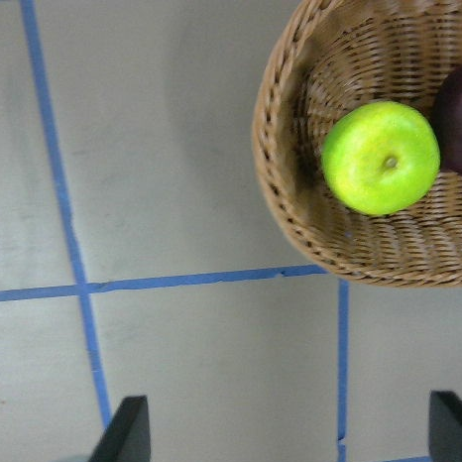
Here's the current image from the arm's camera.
[request] The green apple should sit in the middle of the final image. Adding canvas is not allowed, only trimming: which side, left or right?
[reply] Left.
[request] Would shoving the green apple rightward bring it closer to the middle of the picture?
[reply] No.
